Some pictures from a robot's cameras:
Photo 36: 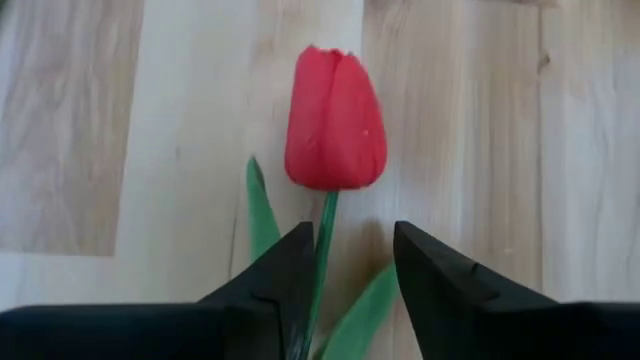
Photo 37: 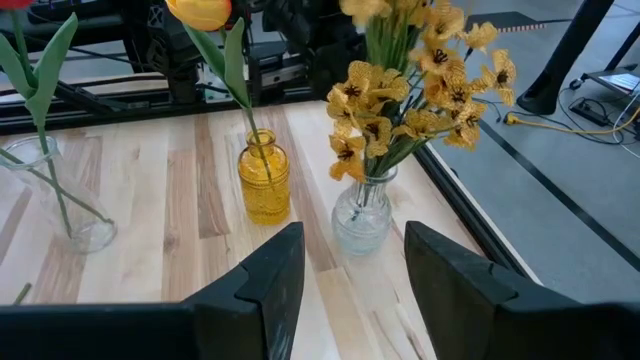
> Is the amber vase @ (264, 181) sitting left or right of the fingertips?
Left.
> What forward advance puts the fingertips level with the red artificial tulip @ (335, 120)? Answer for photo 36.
Approximately 0.5 cm.
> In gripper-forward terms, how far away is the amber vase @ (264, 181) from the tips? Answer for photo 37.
Approximately 27.0 cm.
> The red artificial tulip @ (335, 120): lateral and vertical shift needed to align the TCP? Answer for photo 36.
Left by 0.7 cm, up by 3.8 cm.
